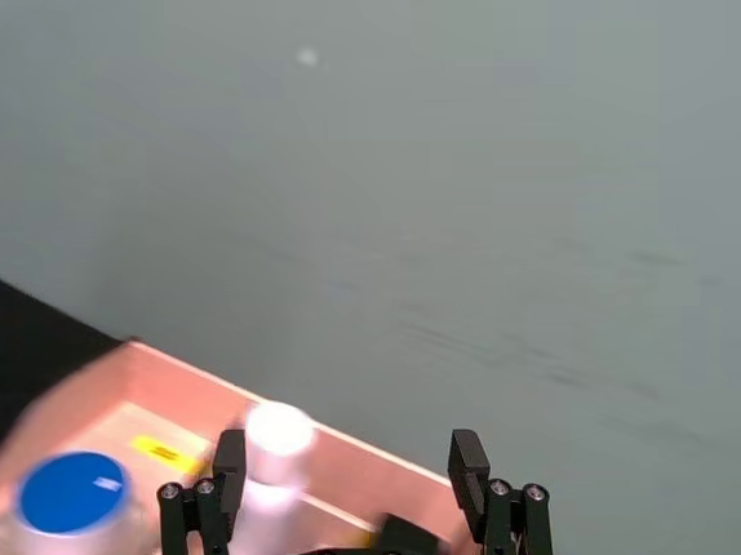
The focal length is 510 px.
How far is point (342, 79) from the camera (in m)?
0.432
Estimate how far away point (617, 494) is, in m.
0.440
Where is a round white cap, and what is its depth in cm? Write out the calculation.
Position in the image: (280, 434)
Endpoints: (280, 403), (280, 484)
Span in the image = 484 - 403 = 81 px
Physical span ≈ 4.0 cm
Distance from the camera = focal length × physical span / span in the image = 510 × 4.0 / 81 = 25.2 cm
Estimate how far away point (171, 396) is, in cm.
38.0
